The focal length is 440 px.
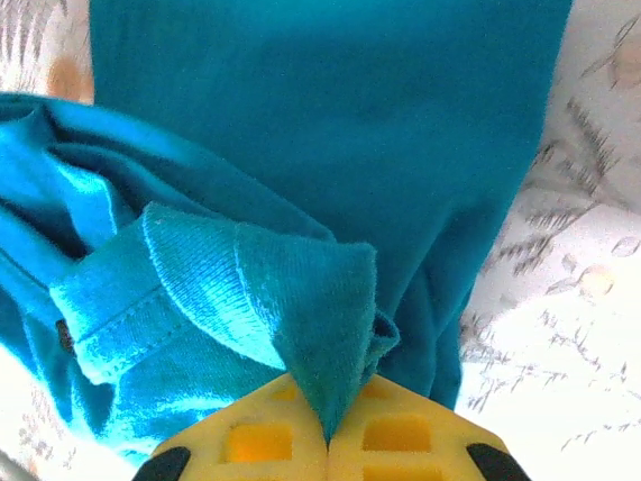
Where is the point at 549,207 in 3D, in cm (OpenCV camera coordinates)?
(7.6, -1.1, 14.4)

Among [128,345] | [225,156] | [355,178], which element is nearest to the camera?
[128,345]

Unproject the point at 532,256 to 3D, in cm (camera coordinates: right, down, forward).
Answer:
(7.2, 0.6, 14.9)

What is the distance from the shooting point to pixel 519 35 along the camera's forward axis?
13.5cm

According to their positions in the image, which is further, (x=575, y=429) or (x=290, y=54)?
(x=290, y=54)

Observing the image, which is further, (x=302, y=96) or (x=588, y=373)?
(x=302, y=96)

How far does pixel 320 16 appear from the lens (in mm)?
168

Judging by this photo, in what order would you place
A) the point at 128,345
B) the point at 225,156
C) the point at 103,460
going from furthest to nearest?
1. the point at 103,460
2. the point at 225,156
3. the point at 128,345

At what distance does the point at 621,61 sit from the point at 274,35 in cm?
12.4

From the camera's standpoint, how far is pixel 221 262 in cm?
7.8

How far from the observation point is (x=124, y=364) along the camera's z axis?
0.098m

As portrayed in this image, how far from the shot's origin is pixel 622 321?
5.39 inches

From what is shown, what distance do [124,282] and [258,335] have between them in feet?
0.114

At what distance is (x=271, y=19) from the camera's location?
0.588ft

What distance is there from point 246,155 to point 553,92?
11.9 cm

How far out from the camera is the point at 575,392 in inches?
5.79

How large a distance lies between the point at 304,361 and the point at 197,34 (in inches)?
7.07

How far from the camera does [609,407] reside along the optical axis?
142mm

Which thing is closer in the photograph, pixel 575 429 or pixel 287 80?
pixel 575 429

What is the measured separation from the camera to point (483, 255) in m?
0.148

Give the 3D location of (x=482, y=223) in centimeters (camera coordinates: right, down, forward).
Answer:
(5.4, -0.6, 14.6)

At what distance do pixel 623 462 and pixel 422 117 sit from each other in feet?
0.431
